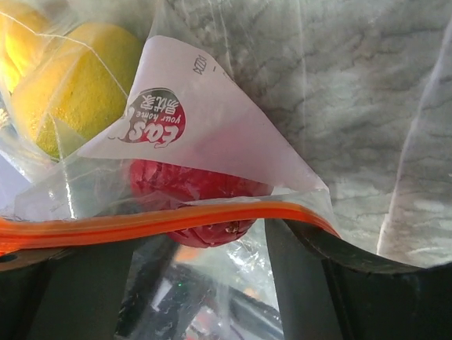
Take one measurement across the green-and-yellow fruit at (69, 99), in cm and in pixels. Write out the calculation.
Physical size ~ 7.1 cm
Edge pixels: (33, 141), (128, 32)
Size in pixels = sqrt((128 - 33)**2 + (141 - 32)**2) = 145 px
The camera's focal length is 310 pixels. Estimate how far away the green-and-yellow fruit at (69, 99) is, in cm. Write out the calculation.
Distance = focal length * physical size / size in pixels = 310 * 7.1 / 145 = 15.2 cm
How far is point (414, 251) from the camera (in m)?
0.144
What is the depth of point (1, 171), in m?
0.598
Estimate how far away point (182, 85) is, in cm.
12.5
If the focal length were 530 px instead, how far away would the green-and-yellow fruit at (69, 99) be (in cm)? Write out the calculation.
Distance = focal length * physical size / size in pixels = 530 * 7.1 / 145 = 26.0 cm
